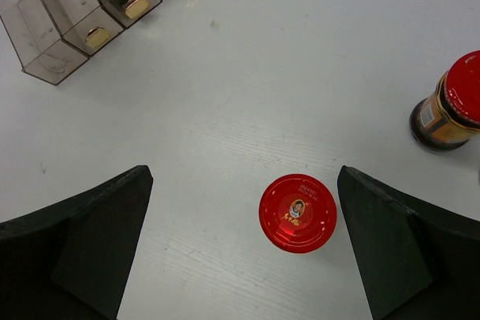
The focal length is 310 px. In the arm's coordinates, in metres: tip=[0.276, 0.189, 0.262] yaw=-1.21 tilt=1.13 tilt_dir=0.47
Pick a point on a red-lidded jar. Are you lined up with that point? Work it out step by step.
Red-lidded jar: pixel (297, 213)
Where the gripper would land if lowered vertically: (279, 190)
Gap right in the picture ≈ 0.015 m
Gap up in the picture ≈ -0.019 m
Picture right, in the arm's axes = (cos(yaw), sin(yaw)) = (cos(-1.21), sin(-1.21)) = (0.353, -0.936)
Picture up, in the arm's axes = (-sin(yaw), cos(yaw)) = (0.936, 0.353)
Move = gap right × picture right + gap up × picture up = 0.015 × (0.353, -0.936) + (-0.019) × (0.936, 0.353) = (-0.012, -0.021) m
New position = tip + move = (0.276, 0.189) + (-0.012, -0.021) = (0.264, 0.168) m
Distance to move = √((-0.012)² + (-0.021)²) = 0.024 m
Lined up (within 0.02 m)? 0.024 ≥ 0.02, so no
